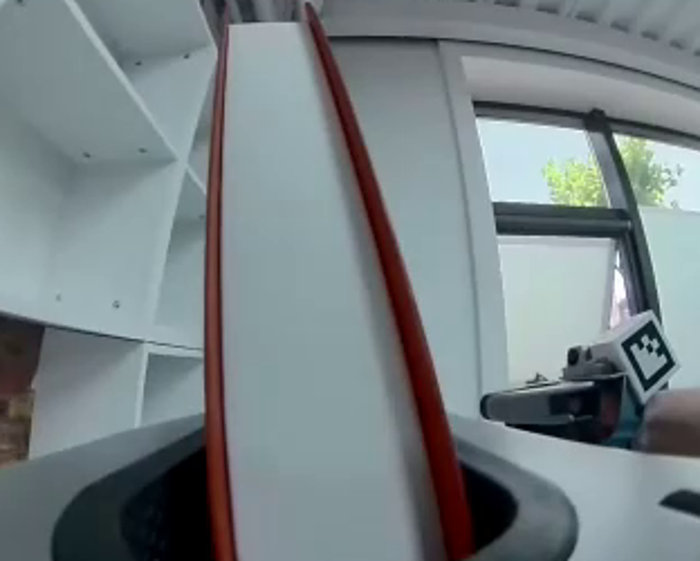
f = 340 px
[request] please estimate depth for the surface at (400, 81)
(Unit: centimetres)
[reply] 137 cm
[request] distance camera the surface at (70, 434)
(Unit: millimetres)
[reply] 431 mm
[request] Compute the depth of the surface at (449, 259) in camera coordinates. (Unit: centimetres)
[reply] 116 cm
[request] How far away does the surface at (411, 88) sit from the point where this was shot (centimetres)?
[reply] 136 cm
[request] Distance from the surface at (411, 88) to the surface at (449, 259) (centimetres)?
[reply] 80 cm
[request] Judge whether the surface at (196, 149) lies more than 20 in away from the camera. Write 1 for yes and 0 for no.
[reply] 1
